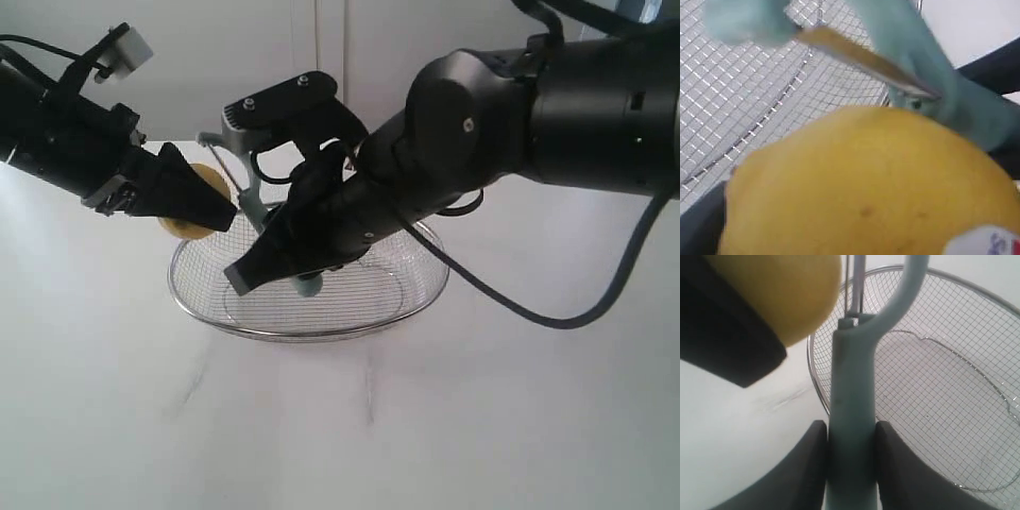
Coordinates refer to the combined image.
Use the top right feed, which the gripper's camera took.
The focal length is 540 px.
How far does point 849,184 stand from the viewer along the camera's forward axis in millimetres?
85

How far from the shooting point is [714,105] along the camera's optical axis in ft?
1.029

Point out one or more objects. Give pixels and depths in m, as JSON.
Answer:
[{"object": "lemon", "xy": [881, 242], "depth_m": 0.080}]

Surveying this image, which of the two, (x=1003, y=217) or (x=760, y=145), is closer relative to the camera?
(x=1003, y=217)

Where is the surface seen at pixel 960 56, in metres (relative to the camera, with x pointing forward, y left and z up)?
(0.417, -0.087, 0.055)

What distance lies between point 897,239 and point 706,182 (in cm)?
23.6

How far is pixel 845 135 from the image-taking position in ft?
0.304

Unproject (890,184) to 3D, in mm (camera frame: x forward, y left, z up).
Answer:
(84, -6, -9)

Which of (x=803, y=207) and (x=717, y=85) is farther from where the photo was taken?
(x=717, y=85)

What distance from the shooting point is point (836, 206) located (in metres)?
0.083

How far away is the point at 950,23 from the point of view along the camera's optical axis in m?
0.421

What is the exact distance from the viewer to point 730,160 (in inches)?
12.09

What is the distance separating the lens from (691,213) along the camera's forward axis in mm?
103

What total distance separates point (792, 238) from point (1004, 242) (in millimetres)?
32

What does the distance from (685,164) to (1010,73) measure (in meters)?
0.208

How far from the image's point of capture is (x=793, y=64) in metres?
0.337

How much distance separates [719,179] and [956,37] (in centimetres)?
21.8
